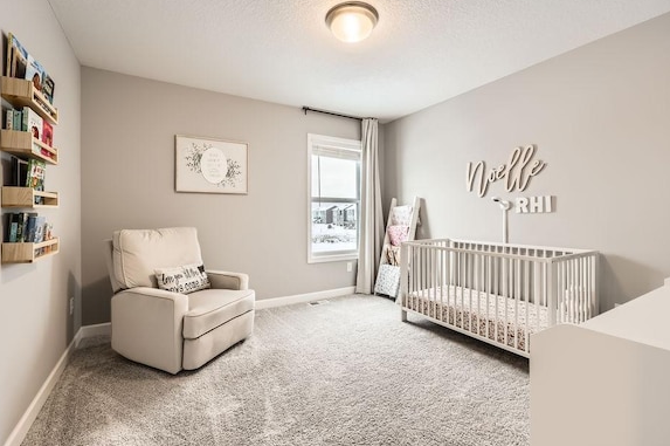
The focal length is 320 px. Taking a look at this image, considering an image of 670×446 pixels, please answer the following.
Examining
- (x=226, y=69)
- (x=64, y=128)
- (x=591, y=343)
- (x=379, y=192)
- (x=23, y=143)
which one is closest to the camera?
(x=591, y=343)

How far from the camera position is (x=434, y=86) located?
10.2 feet

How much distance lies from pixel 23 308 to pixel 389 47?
107 inches

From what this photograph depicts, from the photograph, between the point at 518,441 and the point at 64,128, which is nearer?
the point at 518,441

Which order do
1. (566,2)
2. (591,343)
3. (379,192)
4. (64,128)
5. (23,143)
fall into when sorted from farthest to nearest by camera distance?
(379,192) > (64,128) > (566,2) > (23,143) > (591,343)

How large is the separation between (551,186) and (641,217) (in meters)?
0.61

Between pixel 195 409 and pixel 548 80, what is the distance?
3.41 m

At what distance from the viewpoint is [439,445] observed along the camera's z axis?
58.8 inches

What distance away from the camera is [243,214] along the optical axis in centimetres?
347

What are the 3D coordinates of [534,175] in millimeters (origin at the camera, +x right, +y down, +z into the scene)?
(1706, -413, 2747)

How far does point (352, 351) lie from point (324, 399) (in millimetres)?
655

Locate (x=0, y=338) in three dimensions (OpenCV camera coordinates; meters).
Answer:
(-1.37, 0.47, 1.35)

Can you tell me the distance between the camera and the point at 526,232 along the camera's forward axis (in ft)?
9.27

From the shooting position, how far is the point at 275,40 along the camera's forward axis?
2.30 meters

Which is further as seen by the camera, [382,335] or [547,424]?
[382,335]

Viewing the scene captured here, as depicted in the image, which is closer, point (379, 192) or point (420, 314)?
point (420, 314)

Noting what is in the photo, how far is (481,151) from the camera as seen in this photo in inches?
125

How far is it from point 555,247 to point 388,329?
60.2 inches

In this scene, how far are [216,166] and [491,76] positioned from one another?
109 inches

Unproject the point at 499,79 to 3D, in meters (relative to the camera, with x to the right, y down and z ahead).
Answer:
(1.53, -1.34, 2.95)

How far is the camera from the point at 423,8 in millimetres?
1941

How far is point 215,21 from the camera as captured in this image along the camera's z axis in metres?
2.09

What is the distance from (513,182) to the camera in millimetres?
2889
